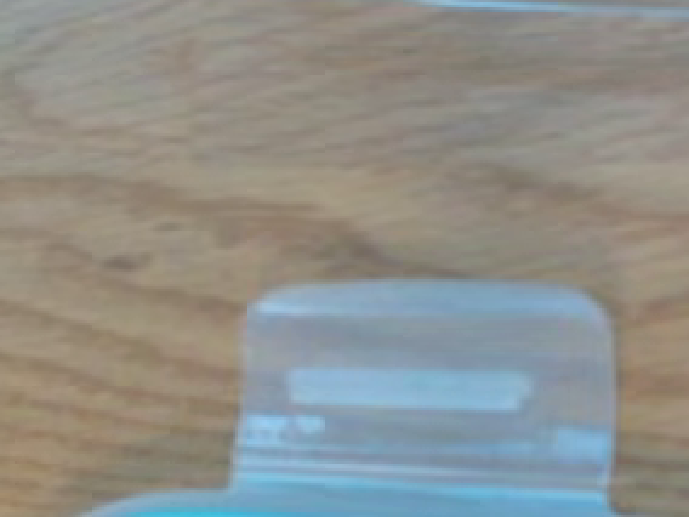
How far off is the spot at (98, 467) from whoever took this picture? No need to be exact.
20 cm
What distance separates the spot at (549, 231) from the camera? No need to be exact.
18 cm
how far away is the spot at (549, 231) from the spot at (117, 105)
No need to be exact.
7 cm
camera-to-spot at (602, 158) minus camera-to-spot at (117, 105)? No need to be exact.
-3 cm
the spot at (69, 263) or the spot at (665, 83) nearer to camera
the spot at (665, 83)
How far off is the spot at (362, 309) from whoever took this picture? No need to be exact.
19 cm
